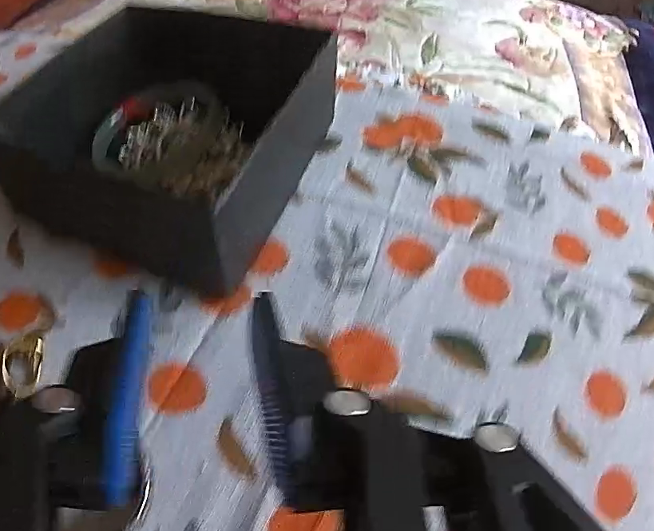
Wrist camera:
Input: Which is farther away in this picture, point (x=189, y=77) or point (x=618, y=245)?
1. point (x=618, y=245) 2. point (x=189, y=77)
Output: 2. point (x=189, y=77)
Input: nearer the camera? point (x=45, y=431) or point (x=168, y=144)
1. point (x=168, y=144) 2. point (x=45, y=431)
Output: 2. point (x=45, y=431)
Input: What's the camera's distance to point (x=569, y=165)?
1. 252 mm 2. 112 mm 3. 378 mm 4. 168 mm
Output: 1. 252 mm
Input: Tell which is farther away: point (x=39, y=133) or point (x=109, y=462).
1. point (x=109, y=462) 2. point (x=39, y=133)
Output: 2. point (x=39, y=133)
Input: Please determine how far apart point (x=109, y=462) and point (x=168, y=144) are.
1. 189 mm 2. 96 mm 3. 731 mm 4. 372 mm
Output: 1. 189 mm
